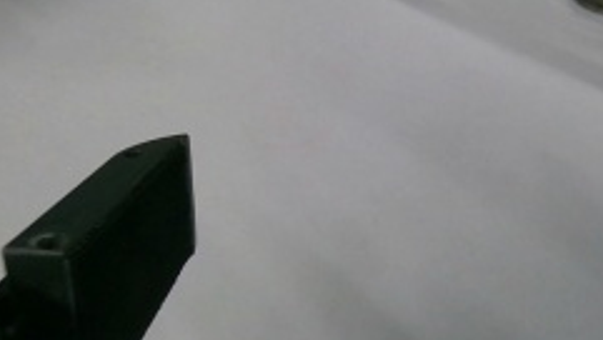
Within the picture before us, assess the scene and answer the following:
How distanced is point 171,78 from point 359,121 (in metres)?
0.08

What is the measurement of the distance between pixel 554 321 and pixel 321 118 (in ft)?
0.31

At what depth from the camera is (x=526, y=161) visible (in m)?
0.15

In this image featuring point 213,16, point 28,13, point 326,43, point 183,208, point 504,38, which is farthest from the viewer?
point 28,13

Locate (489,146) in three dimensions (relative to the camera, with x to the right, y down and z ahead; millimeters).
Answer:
(58, -7, 162)

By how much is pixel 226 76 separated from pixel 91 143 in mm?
56

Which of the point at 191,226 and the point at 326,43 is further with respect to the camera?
the point at 326,43

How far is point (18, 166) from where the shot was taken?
0.702ft

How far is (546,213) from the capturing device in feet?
0.48

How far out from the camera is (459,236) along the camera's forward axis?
0.490 ft

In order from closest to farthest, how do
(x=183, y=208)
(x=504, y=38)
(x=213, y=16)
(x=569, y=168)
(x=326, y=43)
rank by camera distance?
1. (x=183, y=208)
2. (x=569, y=168)
3. (x=504, y=38)
4. (x=326, y=43)
5. (x=213, y=16)

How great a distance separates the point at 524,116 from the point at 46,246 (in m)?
0.14

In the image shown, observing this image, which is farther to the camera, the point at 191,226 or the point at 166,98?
the point at 166,98

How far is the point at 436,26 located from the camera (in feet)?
0.64

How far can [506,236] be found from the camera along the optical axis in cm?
14.5

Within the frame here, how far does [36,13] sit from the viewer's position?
27.3cm

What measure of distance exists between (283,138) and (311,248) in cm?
4.3

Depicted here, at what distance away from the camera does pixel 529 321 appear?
13.2cm

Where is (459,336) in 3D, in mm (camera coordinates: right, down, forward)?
(39, 41, 135)

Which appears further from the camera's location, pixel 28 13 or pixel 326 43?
pixel 28 13

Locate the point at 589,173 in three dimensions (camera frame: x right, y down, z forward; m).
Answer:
(0.082, 0.001, 0.147)

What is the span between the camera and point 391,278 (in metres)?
0.15
